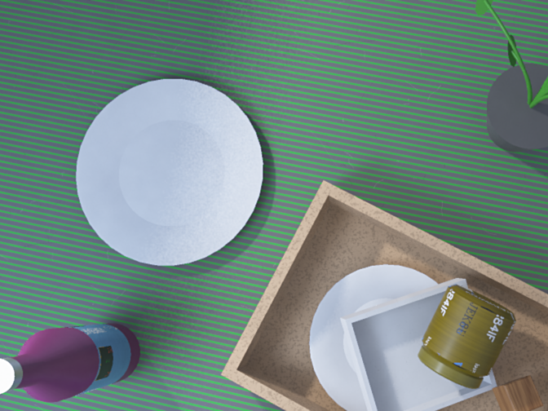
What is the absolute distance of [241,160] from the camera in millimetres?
960

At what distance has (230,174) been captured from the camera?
96.5 cm

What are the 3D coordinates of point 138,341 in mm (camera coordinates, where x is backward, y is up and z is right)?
(-957, -176, -175)

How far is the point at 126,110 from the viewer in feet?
3.23

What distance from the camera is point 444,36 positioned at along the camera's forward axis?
96.2cm

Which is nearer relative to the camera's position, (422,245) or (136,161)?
(422,245)

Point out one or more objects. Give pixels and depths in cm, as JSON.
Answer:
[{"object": "jar", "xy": [466, 336], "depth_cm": 78.5}, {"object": "bottle", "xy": [66, 362], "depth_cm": 74.8}, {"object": "plate", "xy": [169, 172], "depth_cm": 97.7}, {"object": "tray", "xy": [396, 351], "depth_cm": 86.8}]

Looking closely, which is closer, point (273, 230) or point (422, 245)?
point (422, 245)

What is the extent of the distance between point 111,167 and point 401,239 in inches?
15.53

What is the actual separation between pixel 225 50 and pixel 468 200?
380mm

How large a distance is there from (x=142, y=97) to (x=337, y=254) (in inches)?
13.10

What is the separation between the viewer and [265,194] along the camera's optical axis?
963 millimetres

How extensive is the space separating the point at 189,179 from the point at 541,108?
45.1cm

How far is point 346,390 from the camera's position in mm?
902

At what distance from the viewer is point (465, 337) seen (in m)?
0.79

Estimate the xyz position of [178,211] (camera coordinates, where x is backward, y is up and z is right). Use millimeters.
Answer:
(-969, -8, -125)

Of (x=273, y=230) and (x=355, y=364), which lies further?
(x=273, y=230)

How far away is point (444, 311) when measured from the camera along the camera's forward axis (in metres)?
0.81
